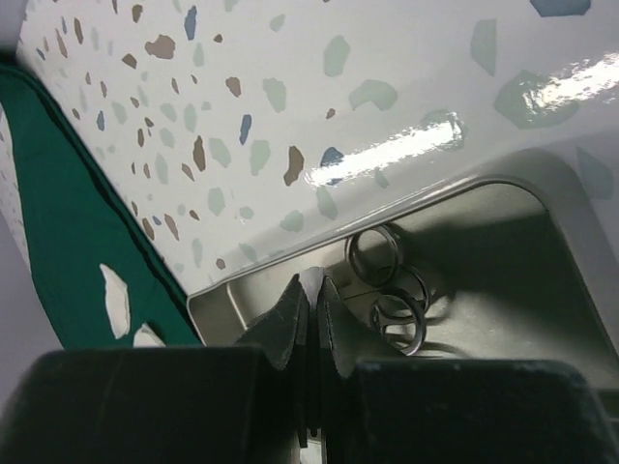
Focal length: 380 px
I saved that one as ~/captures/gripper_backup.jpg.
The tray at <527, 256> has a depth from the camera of 113 mm.
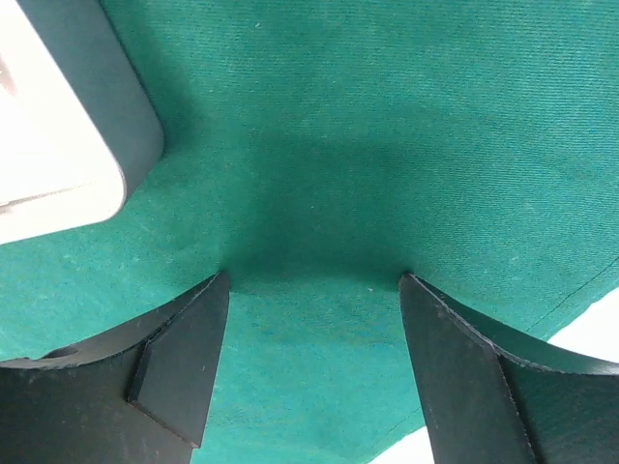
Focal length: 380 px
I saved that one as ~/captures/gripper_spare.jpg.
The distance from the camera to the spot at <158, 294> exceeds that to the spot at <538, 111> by 48 mm.
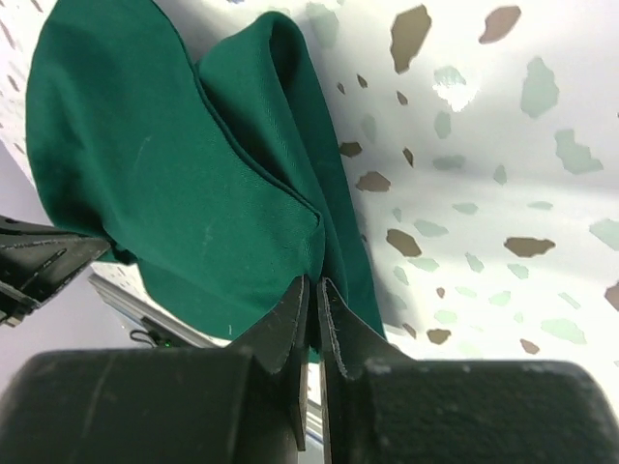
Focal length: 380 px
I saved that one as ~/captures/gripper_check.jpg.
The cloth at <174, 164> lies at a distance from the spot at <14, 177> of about 625 mm.
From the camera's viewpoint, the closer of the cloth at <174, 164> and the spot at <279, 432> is the spot at <279, 432>.
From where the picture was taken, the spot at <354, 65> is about 163 mm away.
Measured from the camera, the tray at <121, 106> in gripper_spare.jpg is 93 mm away.
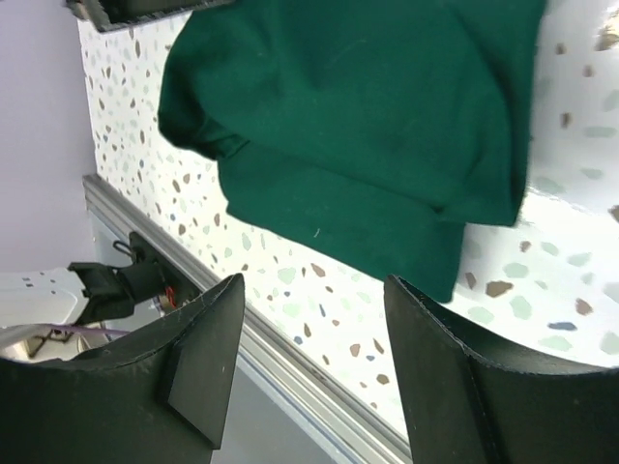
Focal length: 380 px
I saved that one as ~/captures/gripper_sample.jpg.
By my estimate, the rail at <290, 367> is 483 mm from the camera.
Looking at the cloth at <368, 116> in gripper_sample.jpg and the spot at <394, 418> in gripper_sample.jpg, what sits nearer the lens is the cloth at <368, 116> in gripper_sample.jpg.
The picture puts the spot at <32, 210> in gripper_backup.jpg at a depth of 518 mm.
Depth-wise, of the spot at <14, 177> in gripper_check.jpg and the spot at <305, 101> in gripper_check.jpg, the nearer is the spot at <305, 101> in gripper_check.jpg.
